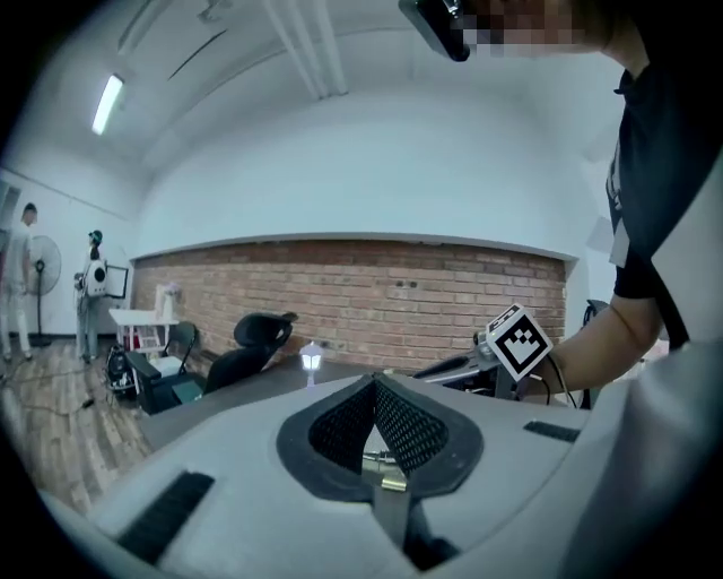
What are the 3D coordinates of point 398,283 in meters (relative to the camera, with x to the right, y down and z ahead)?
(0.165, -0.033, 0.874)

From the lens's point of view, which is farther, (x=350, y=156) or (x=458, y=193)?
(x=350, y=156)

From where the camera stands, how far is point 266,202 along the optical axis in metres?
0.88

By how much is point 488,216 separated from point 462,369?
84.9cm

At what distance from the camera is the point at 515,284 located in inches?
30.92

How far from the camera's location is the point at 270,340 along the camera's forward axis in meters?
0.65

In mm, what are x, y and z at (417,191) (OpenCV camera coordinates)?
(256, -492, 771)

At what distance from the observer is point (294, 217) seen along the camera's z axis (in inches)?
33.23

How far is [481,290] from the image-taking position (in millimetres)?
812

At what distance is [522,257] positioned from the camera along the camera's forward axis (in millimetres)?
790

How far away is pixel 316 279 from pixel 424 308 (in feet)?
1.96

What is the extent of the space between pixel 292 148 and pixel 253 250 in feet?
2.45

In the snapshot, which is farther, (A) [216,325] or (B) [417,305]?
(A) [216,325]

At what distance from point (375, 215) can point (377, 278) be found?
1.051 ft

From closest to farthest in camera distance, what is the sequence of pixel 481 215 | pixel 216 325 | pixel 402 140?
1. pixel 481 215
2. pixel 402 140
3. pixel 216 325

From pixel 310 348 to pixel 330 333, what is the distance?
395 millimetres

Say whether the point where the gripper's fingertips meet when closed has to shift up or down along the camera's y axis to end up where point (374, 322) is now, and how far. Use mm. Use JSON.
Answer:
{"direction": "down", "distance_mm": 118}

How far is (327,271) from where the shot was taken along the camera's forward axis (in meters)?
0.93

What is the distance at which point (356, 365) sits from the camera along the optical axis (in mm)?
823

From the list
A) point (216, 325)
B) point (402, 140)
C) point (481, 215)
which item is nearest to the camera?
point (481, 215)

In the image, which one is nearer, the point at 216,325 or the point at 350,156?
the point at 350,156

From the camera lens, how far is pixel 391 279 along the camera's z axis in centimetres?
88.1

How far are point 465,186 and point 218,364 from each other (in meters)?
1.30

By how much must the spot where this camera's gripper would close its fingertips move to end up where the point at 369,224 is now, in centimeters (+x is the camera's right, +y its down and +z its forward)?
(0.9, -36.5, 67.5)

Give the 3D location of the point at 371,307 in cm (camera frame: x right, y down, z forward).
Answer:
(2.5, 9.1, 88.0)

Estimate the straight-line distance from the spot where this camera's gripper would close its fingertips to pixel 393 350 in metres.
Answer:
0.79

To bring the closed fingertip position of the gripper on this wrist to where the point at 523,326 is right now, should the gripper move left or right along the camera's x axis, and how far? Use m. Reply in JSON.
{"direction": "right", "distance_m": 0.176}
